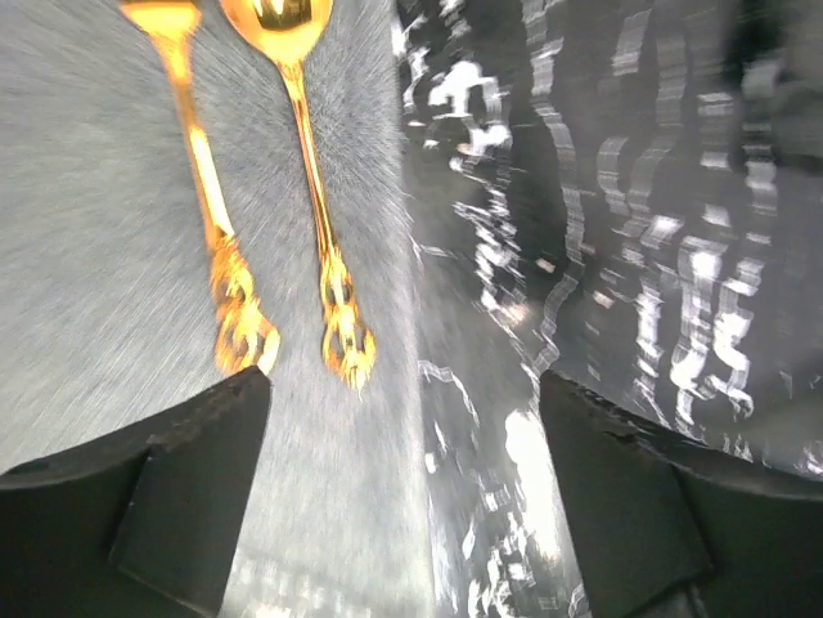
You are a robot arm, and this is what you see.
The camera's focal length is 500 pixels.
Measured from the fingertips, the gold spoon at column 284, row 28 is 133 mm away.
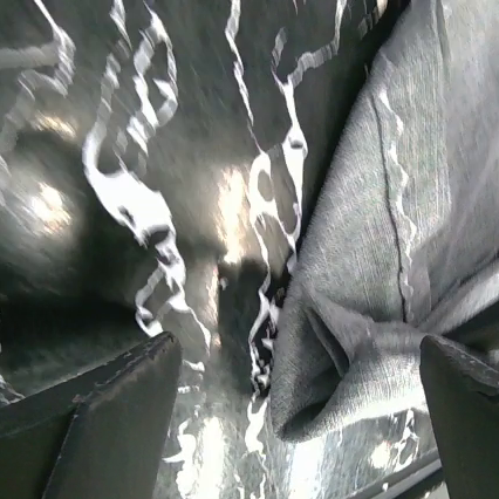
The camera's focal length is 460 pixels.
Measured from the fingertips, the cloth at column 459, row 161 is 143 mm away.
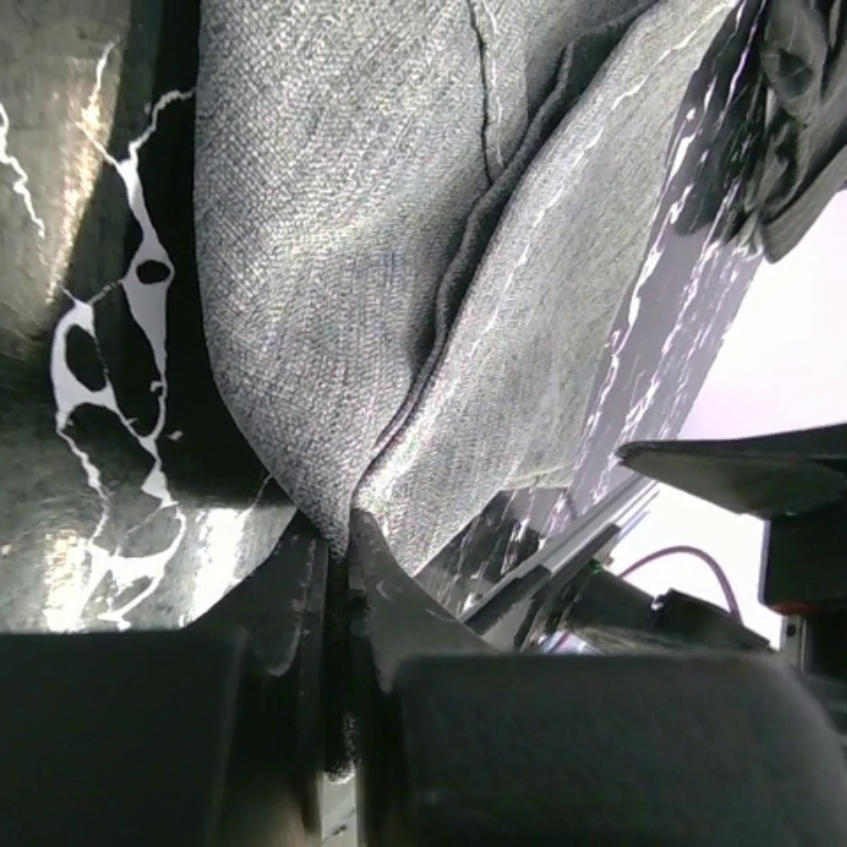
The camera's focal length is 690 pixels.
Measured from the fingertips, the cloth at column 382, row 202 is 71 mm away.
